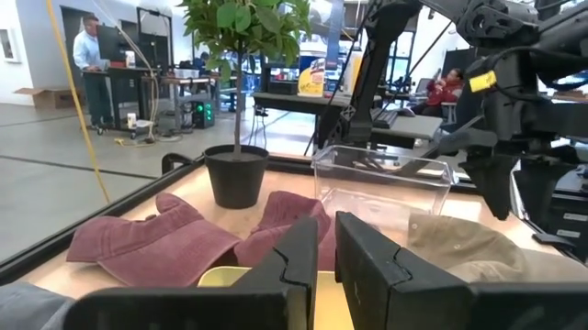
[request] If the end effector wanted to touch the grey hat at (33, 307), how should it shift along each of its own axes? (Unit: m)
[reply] left 0.224 m, down 0.133 m, forward 0.089 m
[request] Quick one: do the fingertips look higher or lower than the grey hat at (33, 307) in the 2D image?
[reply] higher
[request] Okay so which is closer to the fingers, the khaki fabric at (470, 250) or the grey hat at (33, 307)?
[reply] the grey hat
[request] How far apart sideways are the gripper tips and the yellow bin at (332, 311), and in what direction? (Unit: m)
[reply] right 0.027 m
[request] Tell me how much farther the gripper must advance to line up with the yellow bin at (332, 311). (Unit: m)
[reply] 0.145 m
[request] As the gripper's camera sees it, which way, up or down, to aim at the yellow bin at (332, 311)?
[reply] down
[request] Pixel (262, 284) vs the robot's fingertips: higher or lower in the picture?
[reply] lower
